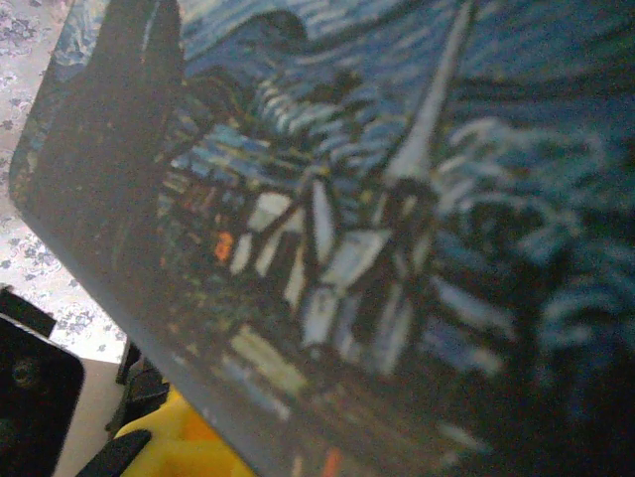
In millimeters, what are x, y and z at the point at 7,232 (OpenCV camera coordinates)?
(-423, -9, 521)

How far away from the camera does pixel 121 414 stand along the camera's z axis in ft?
0.47

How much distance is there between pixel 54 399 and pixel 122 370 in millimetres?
38

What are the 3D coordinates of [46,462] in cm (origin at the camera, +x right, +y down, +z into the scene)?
(-8.3, 6.8, 11.7)

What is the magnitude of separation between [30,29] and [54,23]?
3.2cm

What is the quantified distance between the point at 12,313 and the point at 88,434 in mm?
58

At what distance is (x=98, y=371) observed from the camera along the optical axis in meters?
0.16

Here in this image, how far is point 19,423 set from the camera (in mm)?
116

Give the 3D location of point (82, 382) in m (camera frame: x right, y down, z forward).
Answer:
(-0.083, 0.050, 0.135)

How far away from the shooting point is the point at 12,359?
4.63 inches

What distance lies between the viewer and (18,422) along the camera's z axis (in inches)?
4.55

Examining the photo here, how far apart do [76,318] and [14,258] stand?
12.1 cm

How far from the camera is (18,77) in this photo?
51.4 centimetres

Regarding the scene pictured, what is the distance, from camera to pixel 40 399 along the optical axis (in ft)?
0.40

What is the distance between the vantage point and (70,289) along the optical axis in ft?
1.90

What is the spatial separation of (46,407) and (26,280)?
528 millimetres

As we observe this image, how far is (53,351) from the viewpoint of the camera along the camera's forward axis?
0.429 ft
